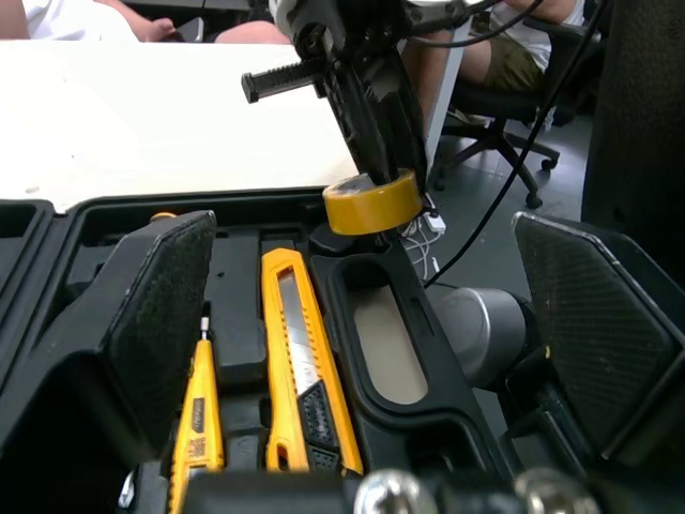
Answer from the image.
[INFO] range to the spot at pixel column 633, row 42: 0.190 m
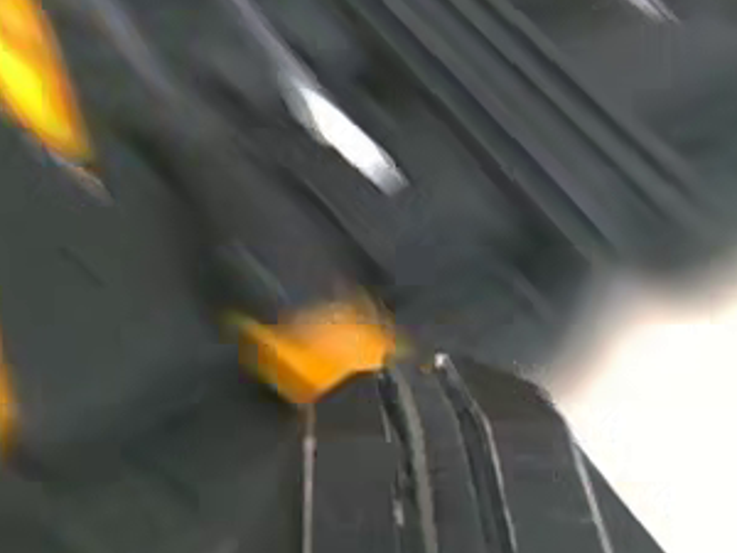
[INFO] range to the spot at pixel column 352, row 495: 0.067 m
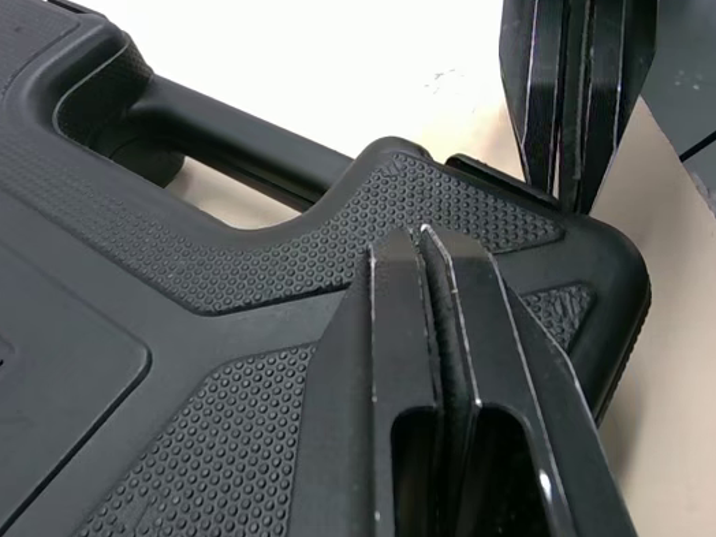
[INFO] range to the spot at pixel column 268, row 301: 0.106 m
